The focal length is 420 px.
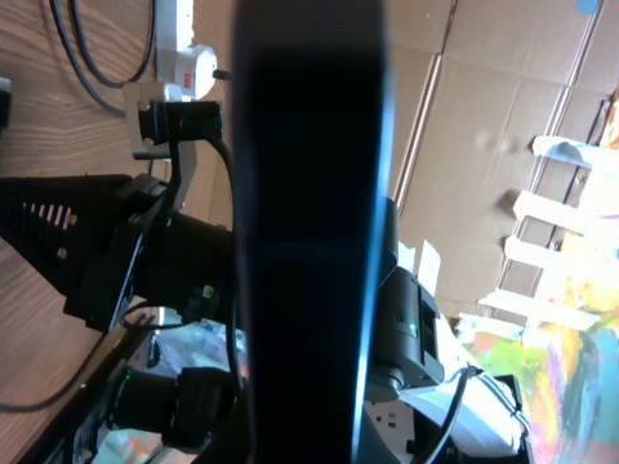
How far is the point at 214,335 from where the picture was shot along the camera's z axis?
105.3 cm

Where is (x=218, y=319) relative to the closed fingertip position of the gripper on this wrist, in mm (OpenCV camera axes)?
(-52, 17, 151)

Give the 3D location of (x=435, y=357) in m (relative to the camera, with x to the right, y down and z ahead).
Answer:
(0.089, 0.089, 0.297)

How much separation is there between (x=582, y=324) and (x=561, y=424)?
0.324 metres

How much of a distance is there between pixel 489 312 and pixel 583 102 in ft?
1.815

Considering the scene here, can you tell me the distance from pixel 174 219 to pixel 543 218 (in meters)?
1.030

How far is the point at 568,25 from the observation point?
2.972 feet

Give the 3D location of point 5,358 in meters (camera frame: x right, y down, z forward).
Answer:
(-0.219, 0.092, 0.298)

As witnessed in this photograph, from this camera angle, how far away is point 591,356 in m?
1.153

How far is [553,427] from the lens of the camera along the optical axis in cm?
121.4

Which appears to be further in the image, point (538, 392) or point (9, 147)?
point (538, 392)

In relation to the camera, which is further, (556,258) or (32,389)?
(556,258)

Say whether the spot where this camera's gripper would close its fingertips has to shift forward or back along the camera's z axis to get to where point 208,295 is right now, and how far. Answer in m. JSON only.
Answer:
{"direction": "forward", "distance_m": 0.143}

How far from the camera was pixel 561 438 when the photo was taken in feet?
4.015

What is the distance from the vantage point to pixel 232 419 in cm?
7.3

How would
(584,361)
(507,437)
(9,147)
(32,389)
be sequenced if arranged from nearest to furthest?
(9,147) < (32,389) < (507,437) < (584,361)

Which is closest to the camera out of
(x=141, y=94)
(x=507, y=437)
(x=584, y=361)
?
(x=141, y=94)

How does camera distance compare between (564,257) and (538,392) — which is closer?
(564,257)

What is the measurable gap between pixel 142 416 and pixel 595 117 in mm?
1088

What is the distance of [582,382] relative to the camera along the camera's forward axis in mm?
1176

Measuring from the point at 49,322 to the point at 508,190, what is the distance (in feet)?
3.221

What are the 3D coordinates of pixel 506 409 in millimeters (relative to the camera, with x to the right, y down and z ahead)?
(189, 170, 401)

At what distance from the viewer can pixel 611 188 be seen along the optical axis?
1.014 m

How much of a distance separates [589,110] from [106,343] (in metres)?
1.081

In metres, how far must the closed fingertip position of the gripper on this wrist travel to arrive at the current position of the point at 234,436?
0.024

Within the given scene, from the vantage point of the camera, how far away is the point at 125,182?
247 mm

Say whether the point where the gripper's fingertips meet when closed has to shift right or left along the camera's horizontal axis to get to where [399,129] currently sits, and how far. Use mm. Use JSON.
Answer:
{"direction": "right", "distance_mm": 209}
